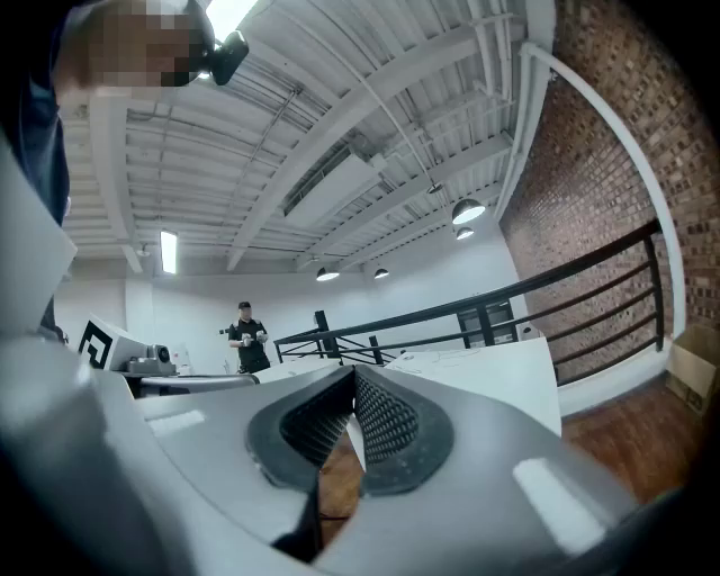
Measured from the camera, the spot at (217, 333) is 283cm away.
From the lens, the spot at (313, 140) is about 130cm away.
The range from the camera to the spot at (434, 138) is 143cm.
